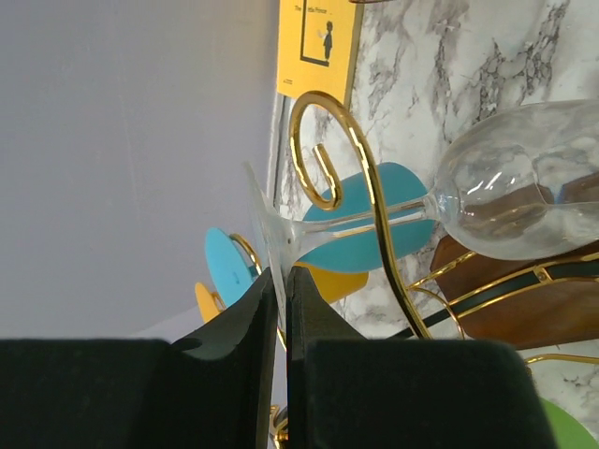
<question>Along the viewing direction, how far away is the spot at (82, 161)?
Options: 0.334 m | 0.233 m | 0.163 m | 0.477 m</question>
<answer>0.477 m</answer>
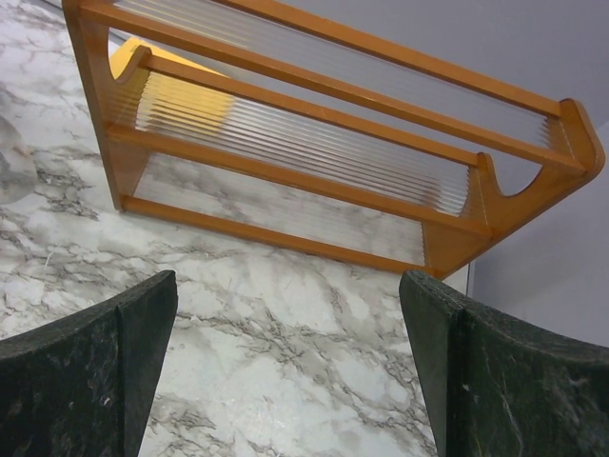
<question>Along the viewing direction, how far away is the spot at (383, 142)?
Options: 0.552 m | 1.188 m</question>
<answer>0.552 m</answer>
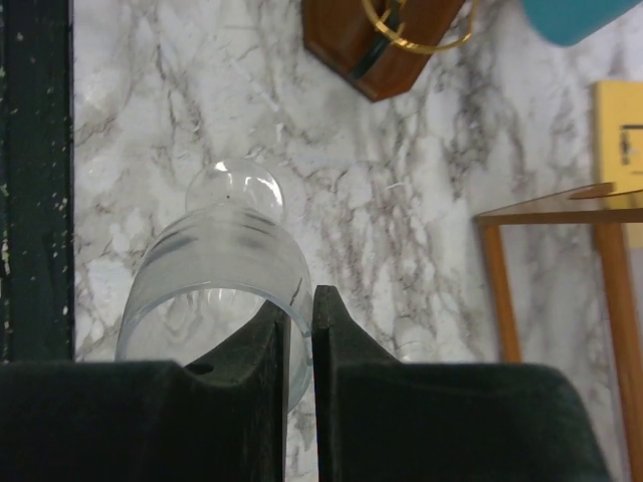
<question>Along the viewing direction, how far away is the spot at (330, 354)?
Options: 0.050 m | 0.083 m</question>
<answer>0.083 m</answer>
